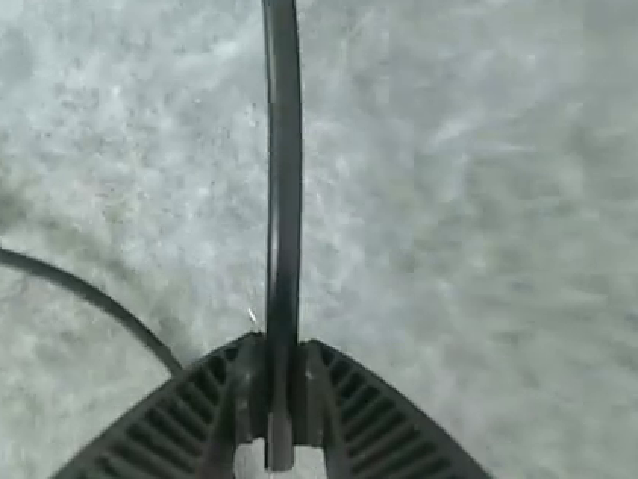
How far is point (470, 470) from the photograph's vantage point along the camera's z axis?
94mm

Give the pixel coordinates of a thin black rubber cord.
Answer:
(281, 128)

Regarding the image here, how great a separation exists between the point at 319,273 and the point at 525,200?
0.177 ft

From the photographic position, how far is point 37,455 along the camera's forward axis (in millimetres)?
181

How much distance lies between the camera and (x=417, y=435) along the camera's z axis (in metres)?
0.102

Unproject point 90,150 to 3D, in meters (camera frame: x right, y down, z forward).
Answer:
(-0.053, -0.021, 0.161)

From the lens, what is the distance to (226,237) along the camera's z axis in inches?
6.59

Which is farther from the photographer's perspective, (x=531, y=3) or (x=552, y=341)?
(x=552, y=341)

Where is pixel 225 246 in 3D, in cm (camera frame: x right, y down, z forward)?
(-2.3, 0.2, 16.8)

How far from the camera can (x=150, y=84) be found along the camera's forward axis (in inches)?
6.18

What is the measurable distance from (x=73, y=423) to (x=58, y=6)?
10.3 cm

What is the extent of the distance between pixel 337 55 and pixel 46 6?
6.4 cm

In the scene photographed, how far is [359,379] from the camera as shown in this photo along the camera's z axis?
11.8 centimetres

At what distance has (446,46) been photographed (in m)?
0.157

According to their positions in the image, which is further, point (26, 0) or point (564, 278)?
point (564, 278)

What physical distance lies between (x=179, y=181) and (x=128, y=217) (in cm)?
1.5

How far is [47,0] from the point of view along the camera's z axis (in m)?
0.152

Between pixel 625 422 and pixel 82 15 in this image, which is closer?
pixel 82 15
